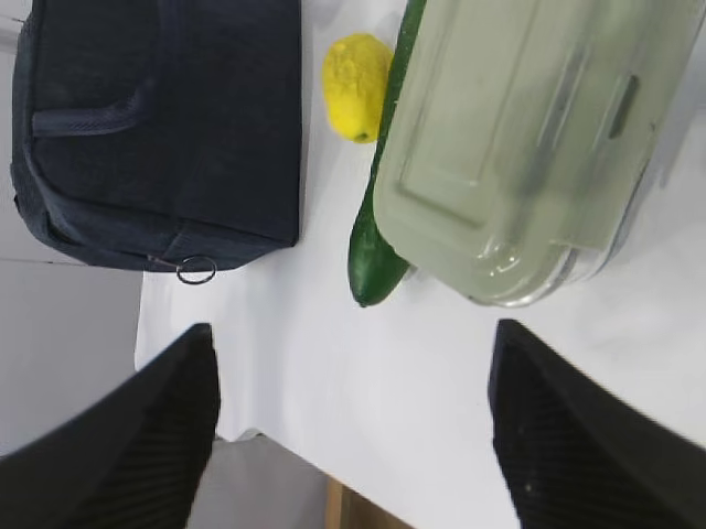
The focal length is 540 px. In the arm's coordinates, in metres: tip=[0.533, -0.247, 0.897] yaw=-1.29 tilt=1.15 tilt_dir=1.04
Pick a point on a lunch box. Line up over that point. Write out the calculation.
Lunch box: pixel (531, 143)
Spot straight below the gripper: (647, 374)
Error right in the image ~ 0.010 m (measured in the arm's xy plane; from this camera angle, the point appears left of the landing spot)
Error up in the image ~ 0.067 m
Image right, in the arm's axes = (cos(yaw), sin(yaw)) = (cos(-1.29), sin(-1.29)) = (0.277, -0.961)
Image up, in the arm's axes = (-sin(yaw), cos(yaw)) = (0.961, 0.277)
Move = error right * image right + error up * image up = 0.010 * (0.277, -0.961) + 0.067 * (0.961, 0.277) = (0.067, 0.009) m
Goal = tip + move = (0.533, -0.247) + (0.067, 0.009) = (0.600, -0.238) m
Distance to move = sqrt(0.067**2 + 0.009**2) = 0.068 m
Lined up to begin with (within 0.02 m)? 0.068 >= 0.02, so no
